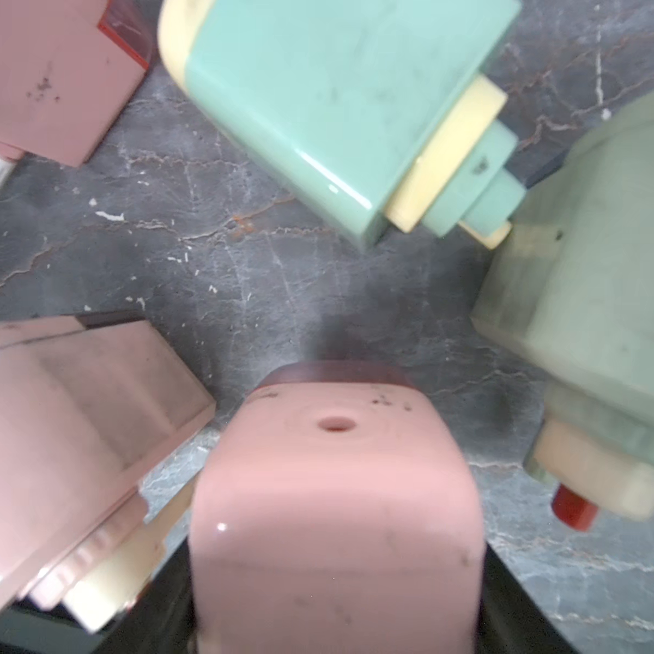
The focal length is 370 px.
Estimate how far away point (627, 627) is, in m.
0.154
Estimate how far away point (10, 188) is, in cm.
17.0
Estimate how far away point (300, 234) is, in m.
0.155
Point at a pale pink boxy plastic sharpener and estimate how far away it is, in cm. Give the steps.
Position in the image: (338, 539)
Endpoints: (192, 507), (480, 507)
Span in pixels = 480 − 192 = 288 px
Real span ≈ 5.0 cm
Distance from the camera = focal length × real span / span in pixels = 370 × 5.0 / 288 = 6.4 cm
